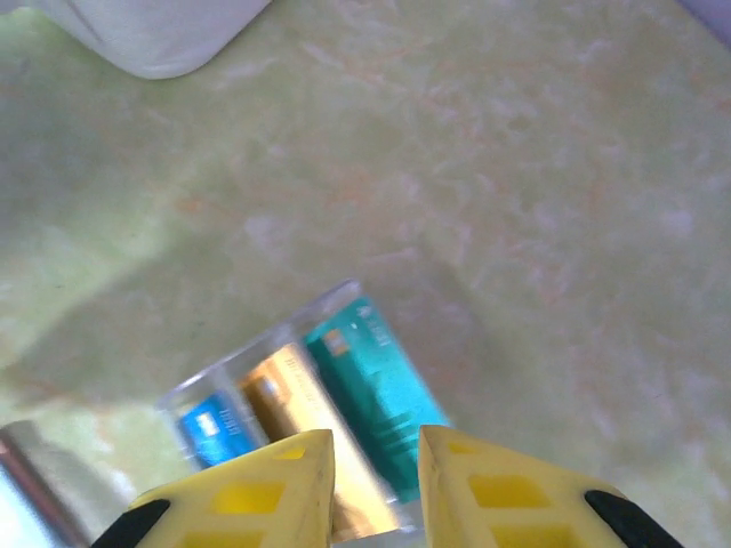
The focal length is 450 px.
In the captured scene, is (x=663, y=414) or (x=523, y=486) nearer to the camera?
(x=523, y=486)

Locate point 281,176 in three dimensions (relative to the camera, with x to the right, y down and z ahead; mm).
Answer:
(-51, -57, 258)

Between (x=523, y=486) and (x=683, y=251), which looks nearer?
(x=523, y=486)

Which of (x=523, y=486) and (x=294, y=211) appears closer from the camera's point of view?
(x=523, y=486)

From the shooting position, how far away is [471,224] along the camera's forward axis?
259 mm

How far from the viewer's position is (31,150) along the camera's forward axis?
253mm

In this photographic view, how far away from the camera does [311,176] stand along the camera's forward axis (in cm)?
25.9

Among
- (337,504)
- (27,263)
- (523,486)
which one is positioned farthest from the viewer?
(27,263)

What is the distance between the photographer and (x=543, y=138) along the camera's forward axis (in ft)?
0.886

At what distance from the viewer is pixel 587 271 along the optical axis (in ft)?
0.845

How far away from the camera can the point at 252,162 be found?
10.18 inches

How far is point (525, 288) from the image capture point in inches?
10.01

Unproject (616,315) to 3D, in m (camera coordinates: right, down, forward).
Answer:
(0.142, 0.024, 0.254)

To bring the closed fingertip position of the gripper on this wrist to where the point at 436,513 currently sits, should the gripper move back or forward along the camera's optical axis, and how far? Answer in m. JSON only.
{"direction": "back", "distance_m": 0.020}

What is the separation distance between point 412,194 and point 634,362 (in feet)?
0.519

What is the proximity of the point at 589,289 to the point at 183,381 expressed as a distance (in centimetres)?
23.3

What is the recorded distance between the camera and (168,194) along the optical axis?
0.253 m

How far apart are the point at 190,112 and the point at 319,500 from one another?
0.825 feet

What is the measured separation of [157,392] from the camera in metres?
0.234

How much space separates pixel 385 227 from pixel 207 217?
101 mm

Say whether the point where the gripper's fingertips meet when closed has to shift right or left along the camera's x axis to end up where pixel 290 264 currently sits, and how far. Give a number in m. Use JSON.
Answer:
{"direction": "left", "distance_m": 0.045}

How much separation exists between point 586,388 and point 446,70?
8.12 inches

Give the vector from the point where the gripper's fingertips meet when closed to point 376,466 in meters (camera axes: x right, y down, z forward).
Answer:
(0.002, 0.047, 0.100)

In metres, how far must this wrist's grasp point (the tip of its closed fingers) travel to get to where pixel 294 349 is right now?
0.099

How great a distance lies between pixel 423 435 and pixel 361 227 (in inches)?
7.11

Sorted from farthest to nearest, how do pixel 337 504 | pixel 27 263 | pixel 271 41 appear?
pixel 271 41 > pixel 27 263 > pixel 337 504

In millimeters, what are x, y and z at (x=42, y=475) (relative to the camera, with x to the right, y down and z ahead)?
(-166, 102, 224)
